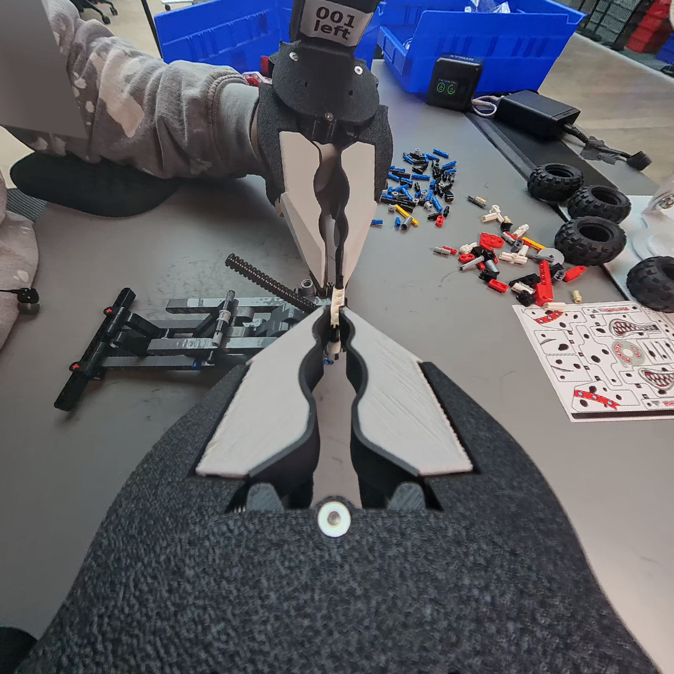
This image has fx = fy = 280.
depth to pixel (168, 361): 0.194 m
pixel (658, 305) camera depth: 0.249 m
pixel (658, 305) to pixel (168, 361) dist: 0.405 m
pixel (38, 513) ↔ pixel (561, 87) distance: 3.990 m
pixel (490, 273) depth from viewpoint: 0.269 m
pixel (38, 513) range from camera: 0.162 m
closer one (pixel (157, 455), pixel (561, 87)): pixel (157, 455)
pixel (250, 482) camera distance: 0.062 m
